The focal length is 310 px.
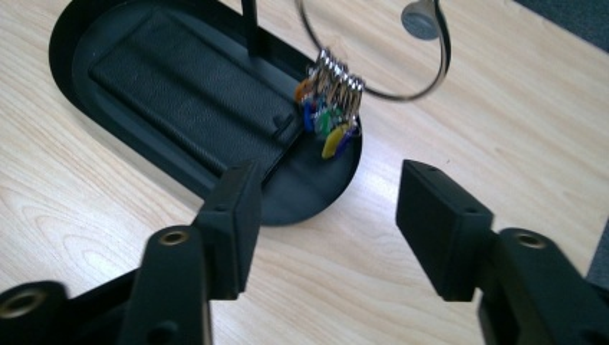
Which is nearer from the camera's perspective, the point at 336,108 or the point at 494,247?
the point at 494,247

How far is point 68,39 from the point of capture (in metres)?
0.28

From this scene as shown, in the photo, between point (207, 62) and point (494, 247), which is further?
point (207, 62)

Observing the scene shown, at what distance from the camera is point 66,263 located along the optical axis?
254mm

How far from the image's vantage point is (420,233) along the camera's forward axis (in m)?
0.09

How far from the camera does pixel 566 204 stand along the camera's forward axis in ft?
0.98

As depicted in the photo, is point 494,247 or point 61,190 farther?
point 61,190

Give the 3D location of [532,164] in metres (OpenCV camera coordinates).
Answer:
(0.226, -0.009, 0.305)

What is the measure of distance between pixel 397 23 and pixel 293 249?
0.26 m

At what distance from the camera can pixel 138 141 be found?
276mm

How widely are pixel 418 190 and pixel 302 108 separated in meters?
0.19

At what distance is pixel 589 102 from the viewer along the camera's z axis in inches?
12.77

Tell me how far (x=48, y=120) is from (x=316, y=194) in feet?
0.83

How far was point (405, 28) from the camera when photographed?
32.9 cm

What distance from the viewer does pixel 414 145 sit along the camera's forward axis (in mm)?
300

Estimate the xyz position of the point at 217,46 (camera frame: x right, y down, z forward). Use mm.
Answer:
(-83, -123, 302)

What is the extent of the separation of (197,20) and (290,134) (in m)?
0.16
